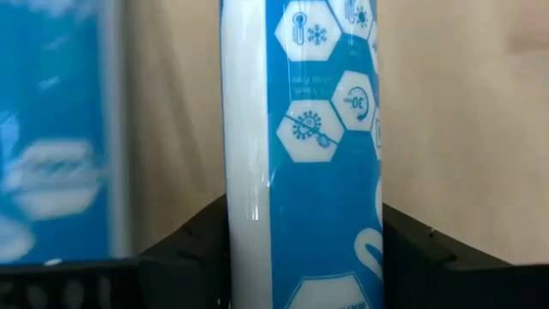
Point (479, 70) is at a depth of 13.0 cm.
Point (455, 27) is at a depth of 13.0 cm.
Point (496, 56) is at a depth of 13.0 cm.
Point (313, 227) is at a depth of 6.9 cm.
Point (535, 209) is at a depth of 13.0 cm.
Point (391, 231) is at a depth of 7.9 cm.
